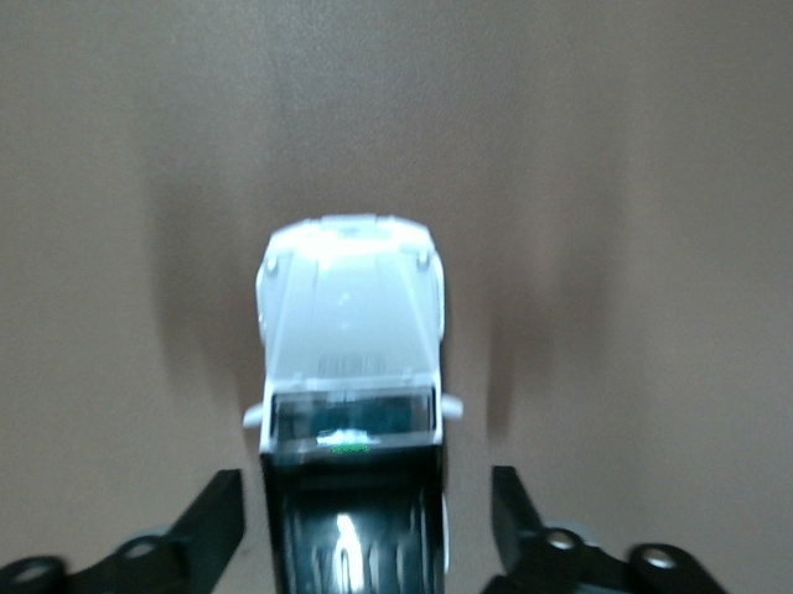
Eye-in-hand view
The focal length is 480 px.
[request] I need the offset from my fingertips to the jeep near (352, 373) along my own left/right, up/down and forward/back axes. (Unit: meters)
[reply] 0.002 metres left, 0.046 metres up and 0.032 metres back to get there.
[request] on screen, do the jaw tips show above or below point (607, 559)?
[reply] The jaw tips appear above point (607, 559) in the image.
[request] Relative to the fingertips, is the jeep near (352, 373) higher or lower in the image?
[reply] In the image, the jeep near (352, 373) appears higher than the fingertips.
